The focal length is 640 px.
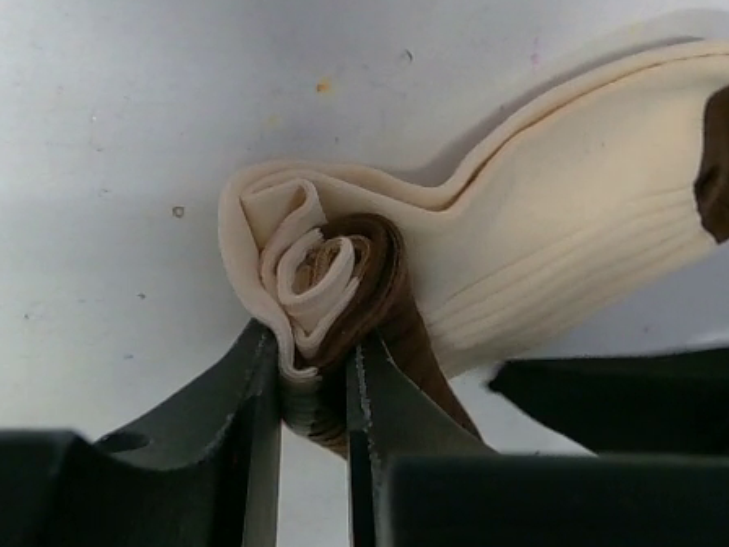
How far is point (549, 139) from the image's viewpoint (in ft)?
0.560

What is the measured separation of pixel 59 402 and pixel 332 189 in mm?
85

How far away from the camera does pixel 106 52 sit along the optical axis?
4.83 inches

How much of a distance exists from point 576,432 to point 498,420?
0.028 meters

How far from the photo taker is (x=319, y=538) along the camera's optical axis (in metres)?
0.219

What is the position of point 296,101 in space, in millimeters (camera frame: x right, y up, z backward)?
(-15, 39, -143)

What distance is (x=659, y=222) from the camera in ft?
0.660

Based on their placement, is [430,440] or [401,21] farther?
[401,21]

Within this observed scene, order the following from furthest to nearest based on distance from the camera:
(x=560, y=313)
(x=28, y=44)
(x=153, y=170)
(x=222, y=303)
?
(x=560, y=313)
(x=222, y=303)
(x=153, y=170)
(x=28, y=44)

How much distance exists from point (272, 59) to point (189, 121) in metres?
0.022

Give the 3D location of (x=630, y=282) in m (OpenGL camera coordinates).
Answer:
(0.086, -0.003, -0.209)

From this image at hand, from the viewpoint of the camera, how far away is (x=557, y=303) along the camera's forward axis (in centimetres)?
20.1

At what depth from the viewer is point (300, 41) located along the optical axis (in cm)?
13.7

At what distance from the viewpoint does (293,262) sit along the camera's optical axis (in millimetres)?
156

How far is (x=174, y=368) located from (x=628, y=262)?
0.466 feet

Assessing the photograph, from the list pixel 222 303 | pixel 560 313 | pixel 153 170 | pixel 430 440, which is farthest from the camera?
pixel 560 313

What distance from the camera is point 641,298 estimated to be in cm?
22.7

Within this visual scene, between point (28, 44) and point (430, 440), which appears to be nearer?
point (430, 440)

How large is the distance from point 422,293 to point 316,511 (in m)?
0.087

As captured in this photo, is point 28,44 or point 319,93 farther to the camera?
point 319,93

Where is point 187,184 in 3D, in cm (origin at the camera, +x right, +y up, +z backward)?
(-4.0, 2.0, -14.2)

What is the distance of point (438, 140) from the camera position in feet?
0.536

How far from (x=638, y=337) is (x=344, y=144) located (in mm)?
146
